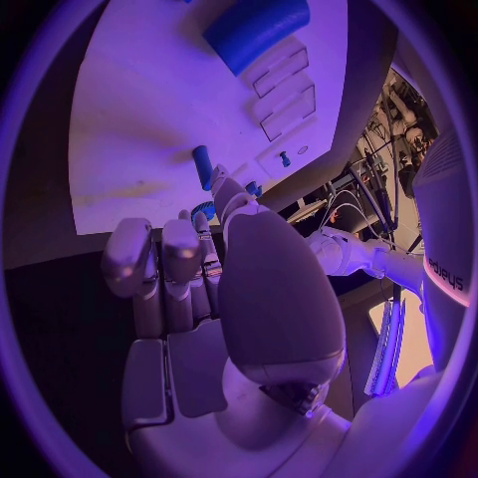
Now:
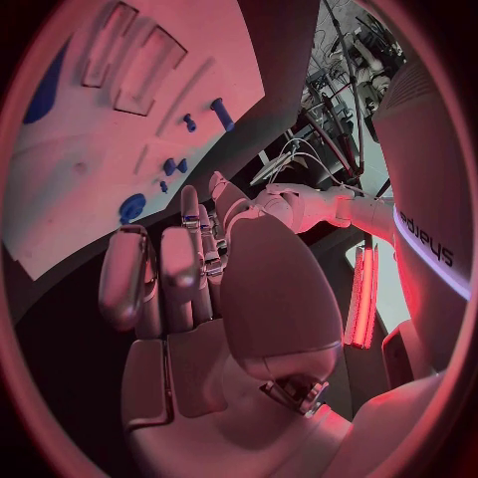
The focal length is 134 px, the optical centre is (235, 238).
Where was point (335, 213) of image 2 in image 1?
[372, 263]
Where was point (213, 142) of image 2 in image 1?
[283, 179]
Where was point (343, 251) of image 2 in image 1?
[366, 307]
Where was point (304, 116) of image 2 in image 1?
[348, 168]
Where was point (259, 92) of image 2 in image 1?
[327, 146]
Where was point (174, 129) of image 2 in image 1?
[269, 160]
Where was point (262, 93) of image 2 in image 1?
[329, 147]
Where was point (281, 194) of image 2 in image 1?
[333, 237]
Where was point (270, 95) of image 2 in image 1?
[332, 149]
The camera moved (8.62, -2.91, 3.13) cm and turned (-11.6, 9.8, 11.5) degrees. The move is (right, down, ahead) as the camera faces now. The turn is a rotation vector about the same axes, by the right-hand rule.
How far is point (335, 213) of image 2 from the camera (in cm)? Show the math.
Same point in image 1: (372, 263)
Lens distortion: too large to triangulate
Depth ≈ 35.9 cm
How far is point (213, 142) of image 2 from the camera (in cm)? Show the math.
Same point in image 1: (283, 179)
Lens distortion: too large to triangulate
Depth ≈ 27.4 cm
